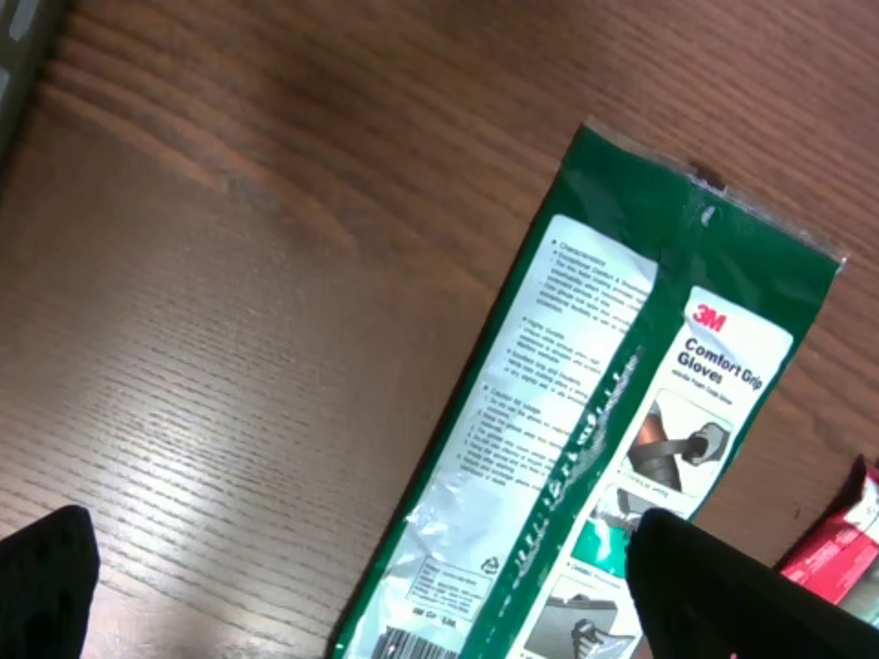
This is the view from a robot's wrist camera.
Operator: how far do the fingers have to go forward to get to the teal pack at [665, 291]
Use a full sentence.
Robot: The forward distance from the fingertips along the approach axis to the teal pack at [665, 291] is 166 mm.
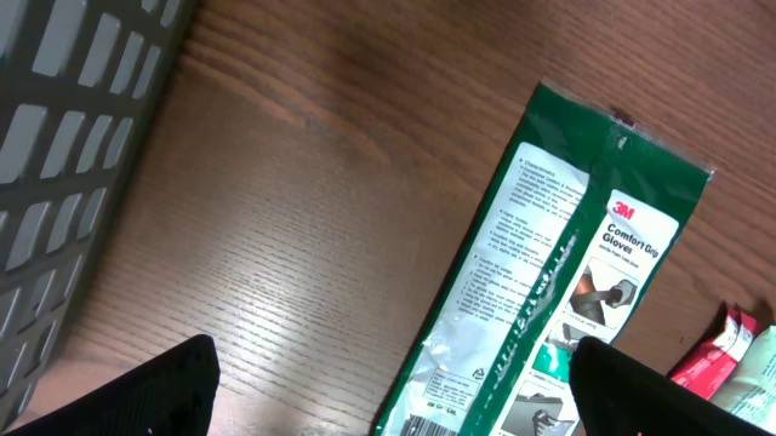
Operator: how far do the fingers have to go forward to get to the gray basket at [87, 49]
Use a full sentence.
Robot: The forward distance from the fingertips along the approach axis to the gray basket at [87, 49] is 76 mm.
